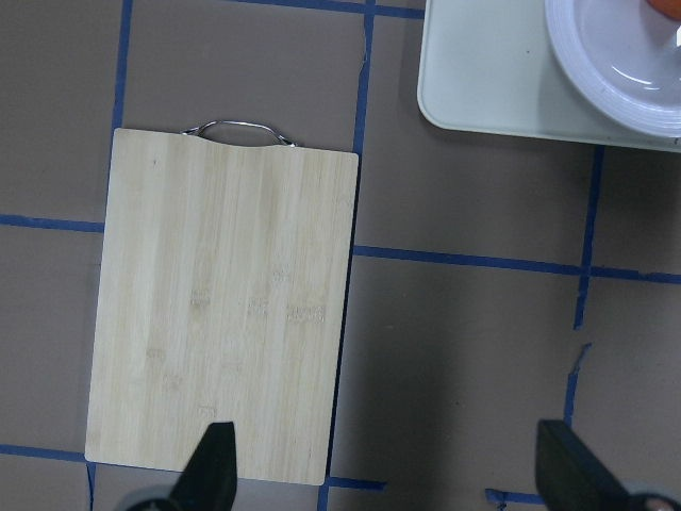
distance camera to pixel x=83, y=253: 50 centimetres
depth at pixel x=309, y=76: 49 centimetres
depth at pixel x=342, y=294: 49 centimetres
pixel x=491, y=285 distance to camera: 50 centimetres
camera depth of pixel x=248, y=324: 49 centimetres
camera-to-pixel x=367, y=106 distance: 49 centimetres
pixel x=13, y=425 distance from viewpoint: 51 centimetres
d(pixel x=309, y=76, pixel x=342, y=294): 22 centimetres
